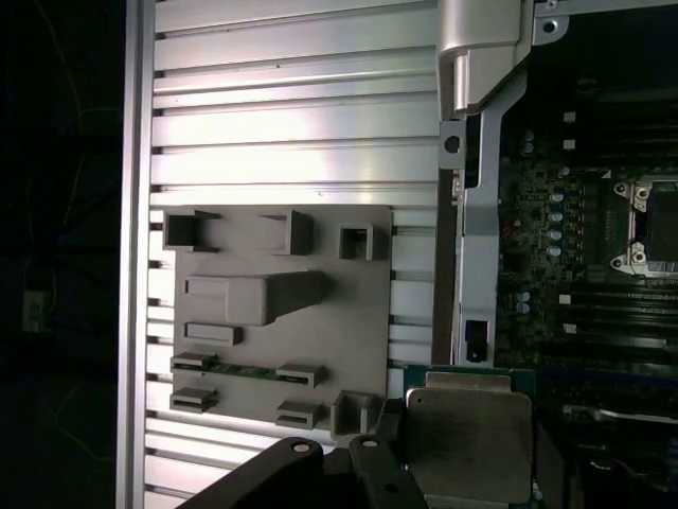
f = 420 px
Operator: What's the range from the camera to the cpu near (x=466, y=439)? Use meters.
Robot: Around 0.121 m.
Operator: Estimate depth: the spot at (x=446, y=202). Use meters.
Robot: 0.335 m from the camera.
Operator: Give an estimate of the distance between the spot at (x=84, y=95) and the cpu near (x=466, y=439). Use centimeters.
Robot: That's roughly 169.8 cm.
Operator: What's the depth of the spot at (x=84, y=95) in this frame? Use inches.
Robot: Its depth is about 55.9 in.
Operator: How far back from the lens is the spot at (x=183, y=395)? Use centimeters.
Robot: Depth: 39.1 cm.
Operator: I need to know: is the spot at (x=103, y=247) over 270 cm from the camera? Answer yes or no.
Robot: No.
